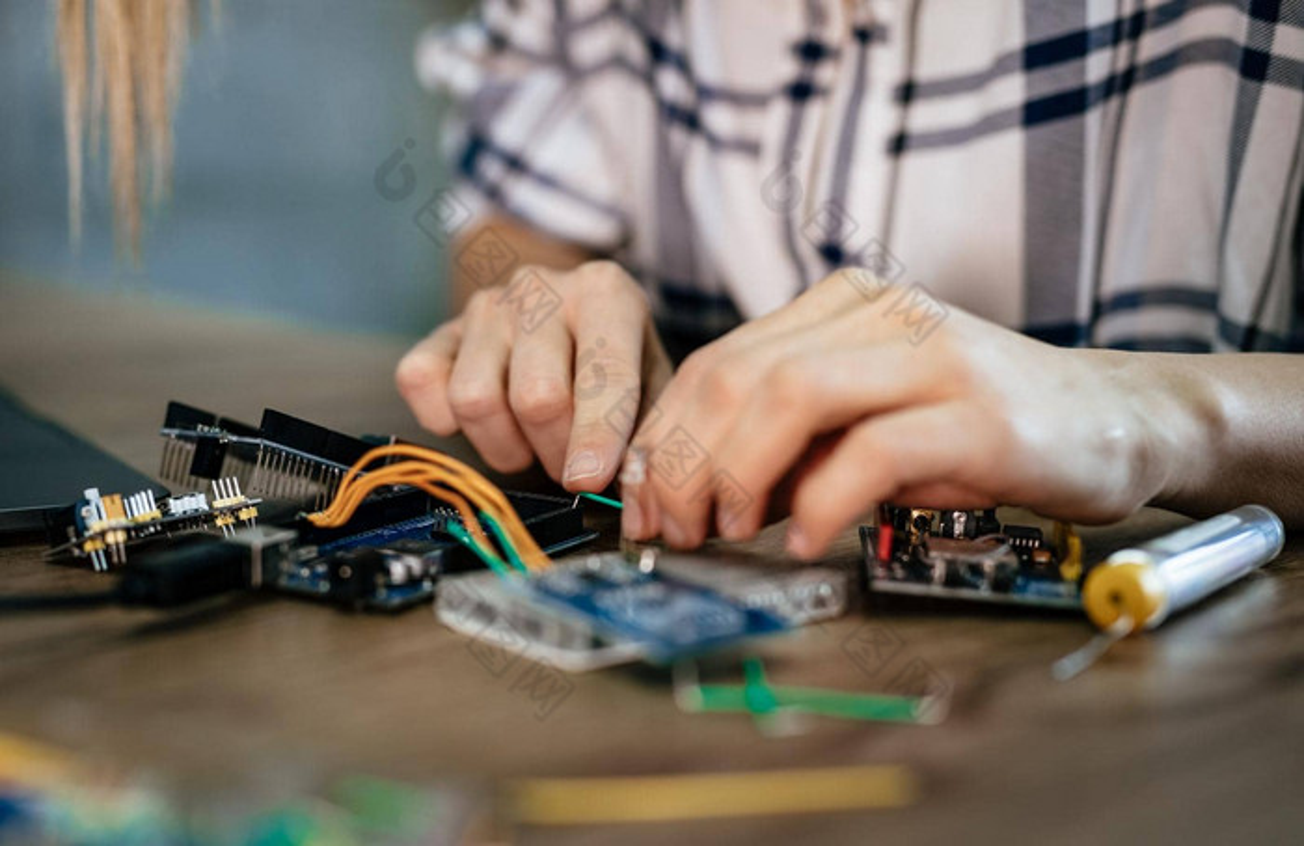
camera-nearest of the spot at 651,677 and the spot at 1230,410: spot at 651,677
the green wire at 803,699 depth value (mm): 380
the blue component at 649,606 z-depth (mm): 395
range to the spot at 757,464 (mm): 448
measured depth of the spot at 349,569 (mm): 436
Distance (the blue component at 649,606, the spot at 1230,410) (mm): 223
